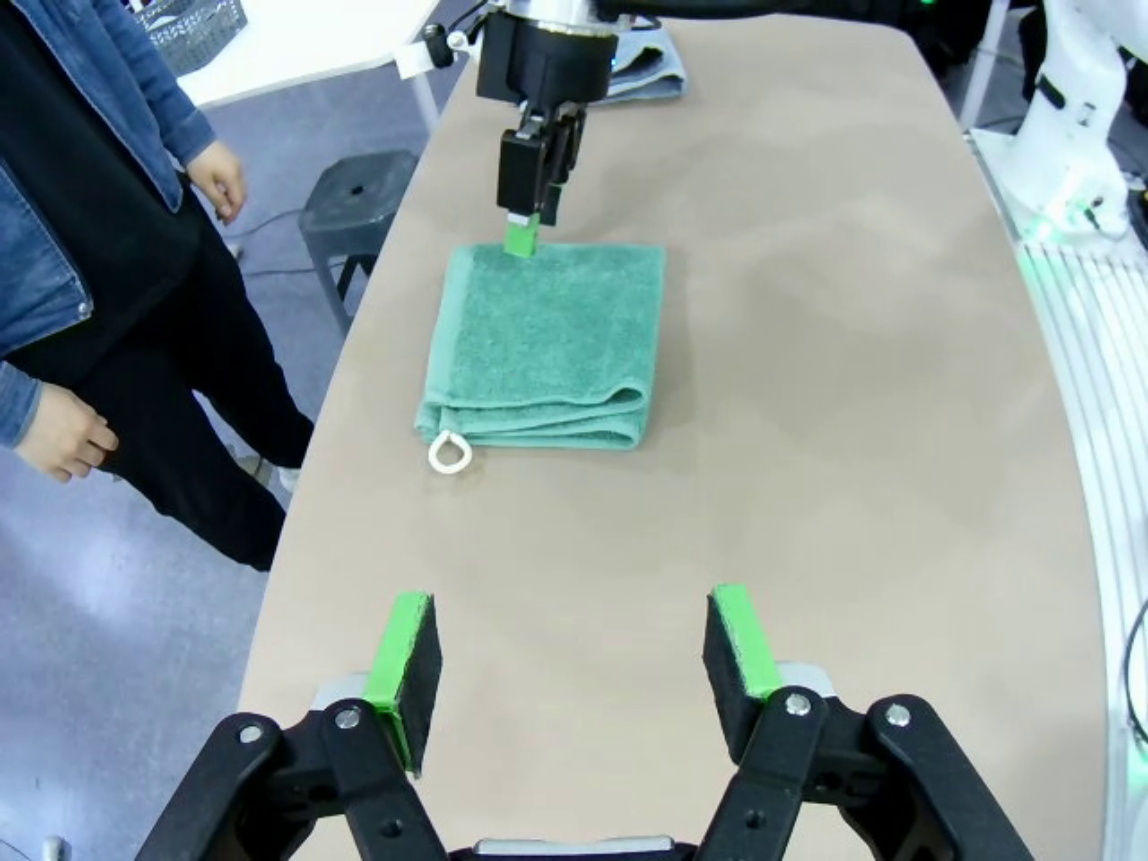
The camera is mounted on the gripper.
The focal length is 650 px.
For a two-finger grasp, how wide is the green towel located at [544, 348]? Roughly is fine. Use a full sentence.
To fit around the green towel located at [544, 348], the fingers should spread 0.17 meters.

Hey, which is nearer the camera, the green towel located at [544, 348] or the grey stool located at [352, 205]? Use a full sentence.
The green towel located at [544, 348] and the grey stool located at [352, 205] differ in depth, and the closer of them is the green towel.

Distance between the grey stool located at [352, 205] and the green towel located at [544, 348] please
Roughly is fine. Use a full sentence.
The vector from the grey stool located at [352, 205] to the green towel located at [544, 348] has a length of 1.08 meters.

